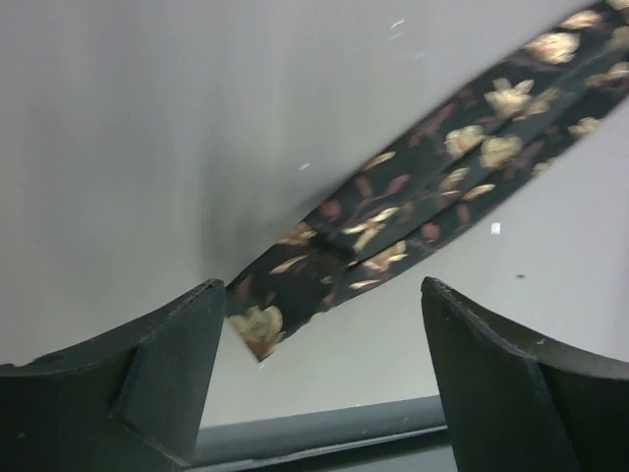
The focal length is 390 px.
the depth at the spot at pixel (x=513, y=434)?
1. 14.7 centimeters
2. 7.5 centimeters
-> 2. 7.5 centimeters
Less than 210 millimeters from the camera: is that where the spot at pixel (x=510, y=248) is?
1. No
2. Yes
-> 1. No
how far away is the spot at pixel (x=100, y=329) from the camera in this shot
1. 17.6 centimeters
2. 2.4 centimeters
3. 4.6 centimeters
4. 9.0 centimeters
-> 1. 17.6 centimeters
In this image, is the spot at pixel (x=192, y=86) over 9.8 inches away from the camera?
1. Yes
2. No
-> 2. No
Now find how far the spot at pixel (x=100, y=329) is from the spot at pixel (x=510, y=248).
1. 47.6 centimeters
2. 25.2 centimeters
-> 2. 25.2 centimeters
